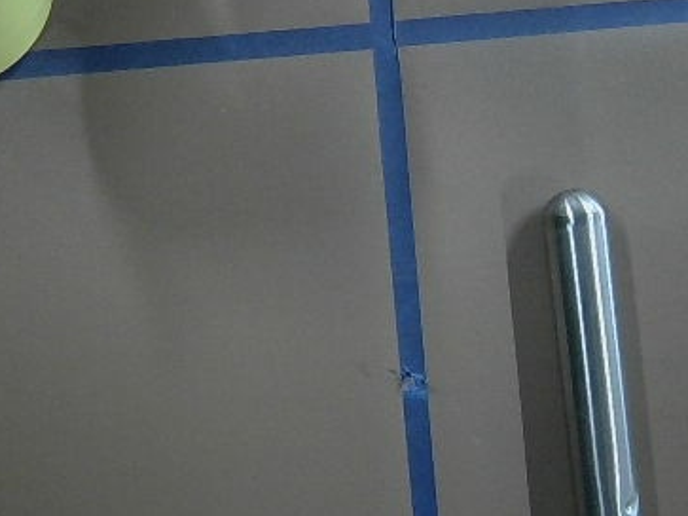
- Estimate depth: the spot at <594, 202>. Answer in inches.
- Estimated at 13 inches.
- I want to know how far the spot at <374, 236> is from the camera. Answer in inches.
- It's 13 inches away.
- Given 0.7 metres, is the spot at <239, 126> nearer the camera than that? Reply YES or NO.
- YES.
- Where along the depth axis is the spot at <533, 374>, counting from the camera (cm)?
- Somewhere near 34 centimetres.
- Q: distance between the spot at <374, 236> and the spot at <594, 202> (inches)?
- They're about 3 inches apart.
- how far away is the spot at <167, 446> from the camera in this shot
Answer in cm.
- The camera is 34 centimetres from the spot at <167, 446>.
